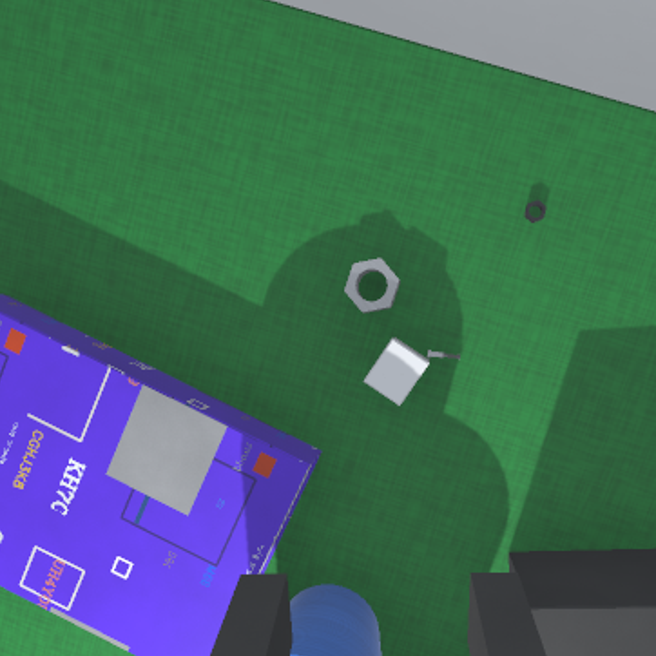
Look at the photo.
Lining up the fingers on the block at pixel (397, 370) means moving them 0.8 centimeters right and 2.7 centimeters up.
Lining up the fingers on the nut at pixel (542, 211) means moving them 8.2 centimeters right and 10.2 centimeters up.
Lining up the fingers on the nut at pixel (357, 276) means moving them 1.3 centimeters left and 7.0 centimeters up.
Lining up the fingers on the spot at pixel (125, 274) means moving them 14.7 centimeters left and 6.7 centimeters up.
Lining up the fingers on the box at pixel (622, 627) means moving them 10.8 centimeters right and 7.0 centimeters down.
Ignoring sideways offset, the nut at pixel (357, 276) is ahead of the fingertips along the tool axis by 17.4 centimeters.
